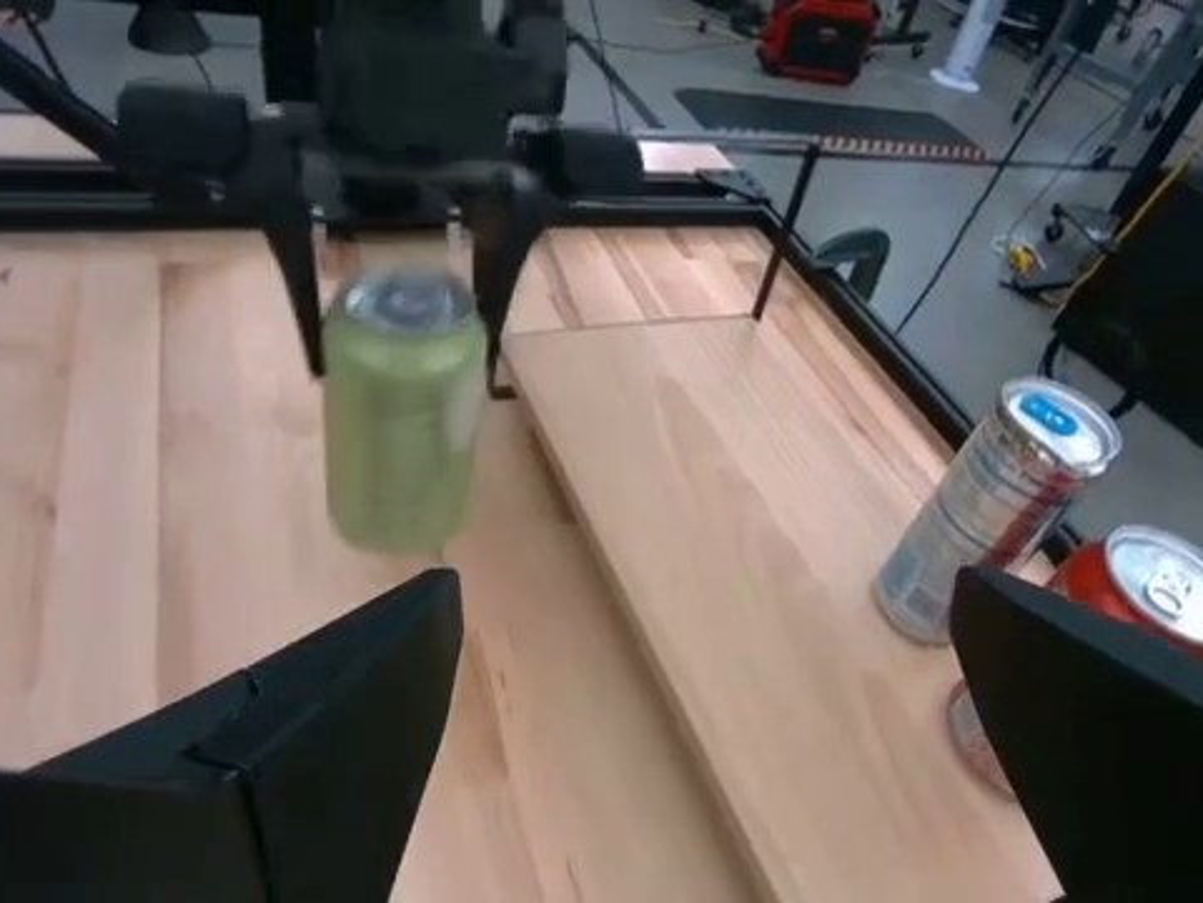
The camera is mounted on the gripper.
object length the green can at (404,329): 127 mm.
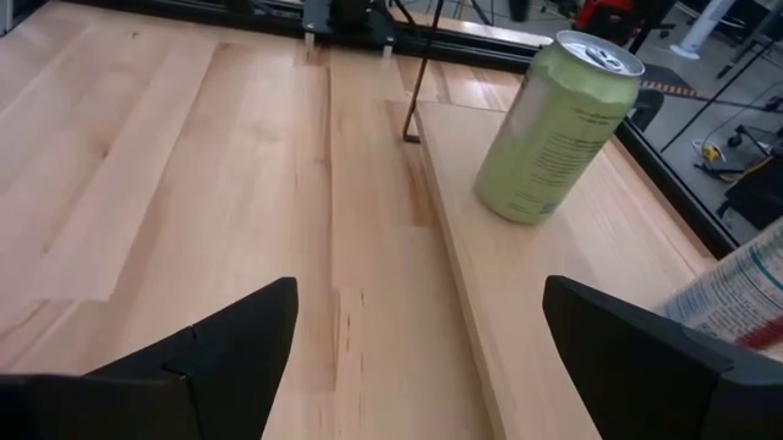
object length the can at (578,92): 127 mm.
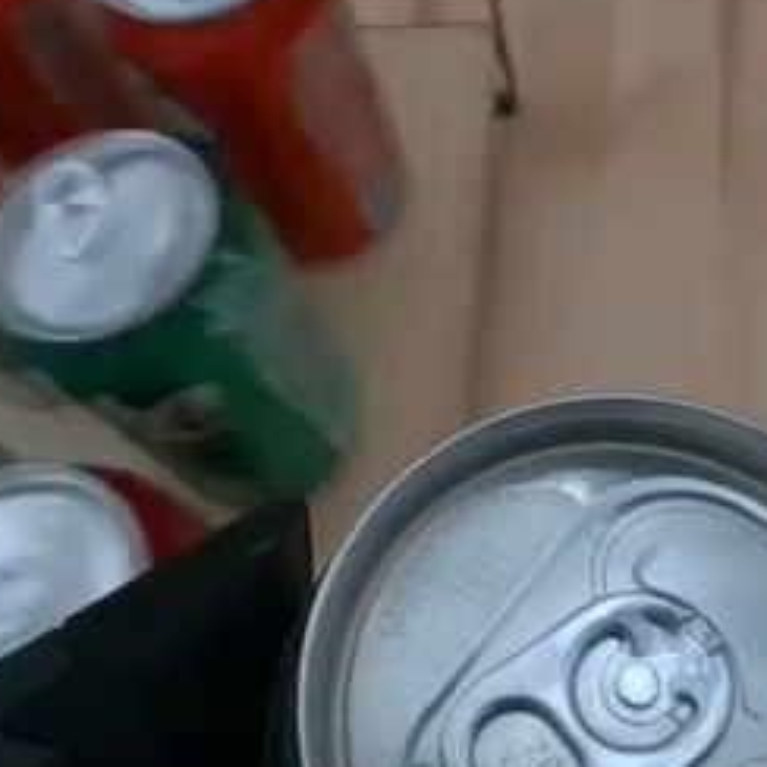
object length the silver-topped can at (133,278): 113 mm.
